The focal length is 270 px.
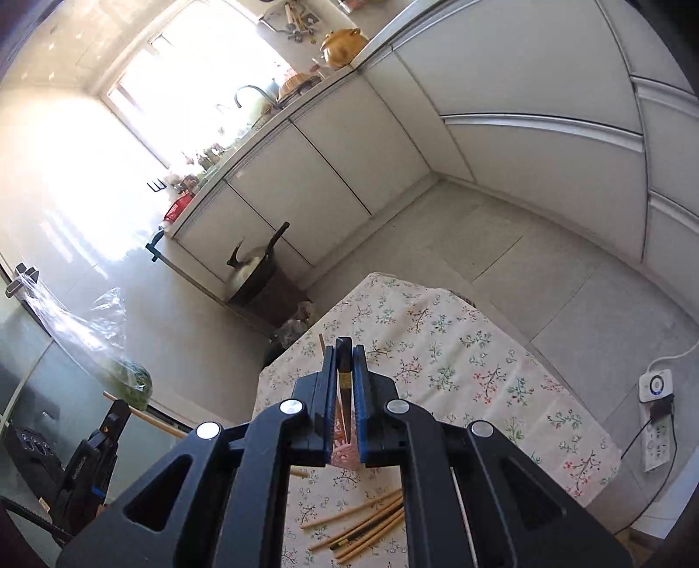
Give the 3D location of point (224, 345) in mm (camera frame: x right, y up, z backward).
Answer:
(-497, -234, -1013)

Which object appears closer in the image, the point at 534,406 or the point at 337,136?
the point at 534,406

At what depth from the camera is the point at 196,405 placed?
1.906ft

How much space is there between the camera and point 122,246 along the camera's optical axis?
780 millimetres

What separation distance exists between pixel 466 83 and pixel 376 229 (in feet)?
3.009

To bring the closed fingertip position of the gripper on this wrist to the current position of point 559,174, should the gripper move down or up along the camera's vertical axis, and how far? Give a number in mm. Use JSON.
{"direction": "up", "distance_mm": 323}

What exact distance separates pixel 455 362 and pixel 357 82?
3.943 ft

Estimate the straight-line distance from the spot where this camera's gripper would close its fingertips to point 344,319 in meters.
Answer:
0.511

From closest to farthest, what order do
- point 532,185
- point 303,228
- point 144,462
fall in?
1. point 144,462
2. point 532,185
3. point 303,228

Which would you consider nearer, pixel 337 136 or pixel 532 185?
pixel 532 185

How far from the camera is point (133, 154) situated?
3.856 ft

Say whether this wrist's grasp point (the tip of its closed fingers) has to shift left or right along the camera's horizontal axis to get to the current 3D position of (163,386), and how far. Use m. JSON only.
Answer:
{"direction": "left", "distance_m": 0.454}

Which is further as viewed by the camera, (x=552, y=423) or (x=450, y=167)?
(x=450, y=167)

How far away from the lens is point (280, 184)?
3.759ft

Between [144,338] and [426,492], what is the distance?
2.971 ft

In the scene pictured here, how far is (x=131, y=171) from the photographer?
1080mm

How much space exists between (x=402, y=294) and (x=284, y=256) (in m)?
0.885

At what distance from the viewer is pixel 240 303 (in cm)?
107.9

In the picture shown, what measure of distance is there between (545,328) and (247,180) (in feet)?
4.115

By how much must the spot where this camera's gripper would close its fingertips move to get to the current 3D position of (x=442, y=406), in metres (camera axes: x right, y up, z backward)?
(0.145, -0.140, -0.228)

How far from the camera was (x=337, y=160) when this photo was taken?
3.763ft

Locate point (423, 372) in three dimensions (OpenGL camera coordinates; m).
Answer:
(0.131, -0.139, -0.418)

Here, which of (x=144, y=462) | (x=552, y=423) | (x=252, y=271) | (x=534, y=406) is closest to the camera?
(x=552, y=423)

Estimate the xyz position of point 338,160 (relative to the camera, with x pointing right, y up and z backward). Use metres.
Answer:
(-0.029, 0.594, -1.148)

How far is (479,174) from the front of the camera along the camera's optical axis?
0.868 metres

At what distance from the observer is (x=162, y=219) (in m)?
1.143

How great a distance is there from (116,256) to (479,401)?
3.760 feet
